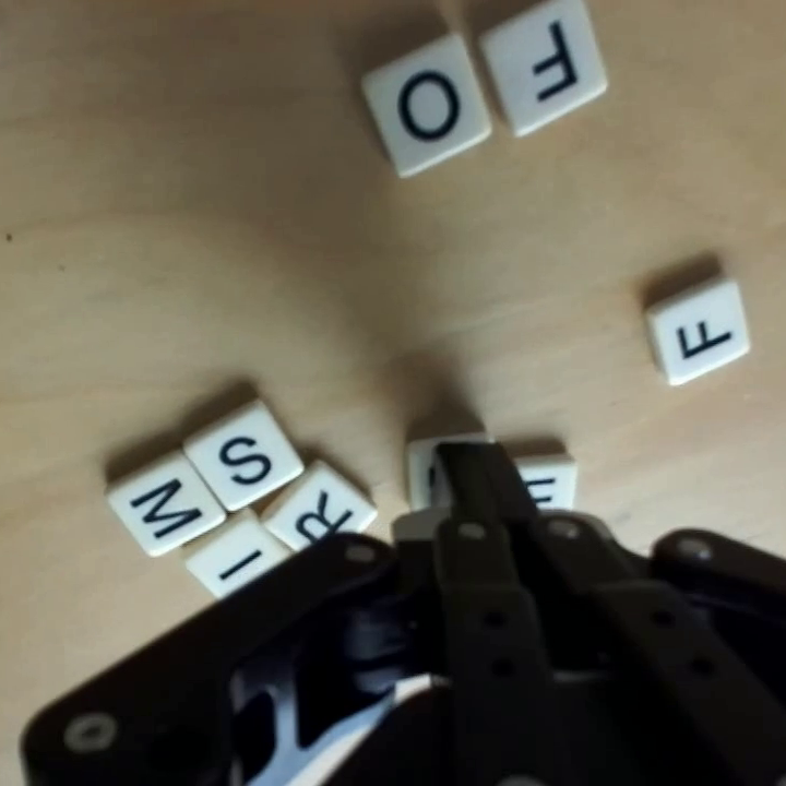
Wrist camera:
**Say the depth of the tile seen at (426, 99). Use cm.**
14.2

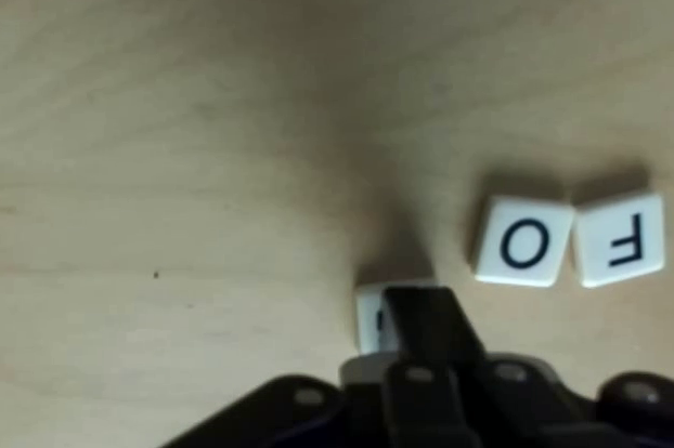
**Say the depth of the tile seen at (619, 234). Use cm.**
16.9

